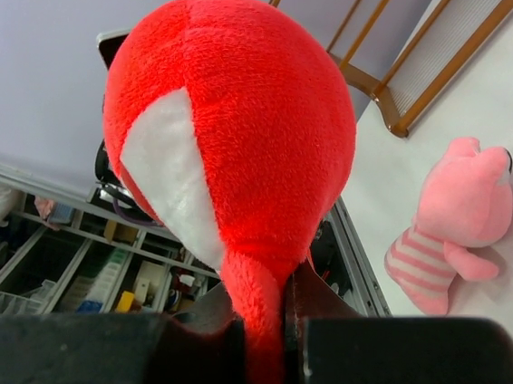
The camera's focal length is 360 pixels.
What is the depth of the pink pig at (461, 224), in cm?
38.4
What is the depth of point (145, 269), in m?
3.672
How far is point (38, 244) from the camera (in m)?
3.651
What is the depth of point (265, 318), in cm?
7.9
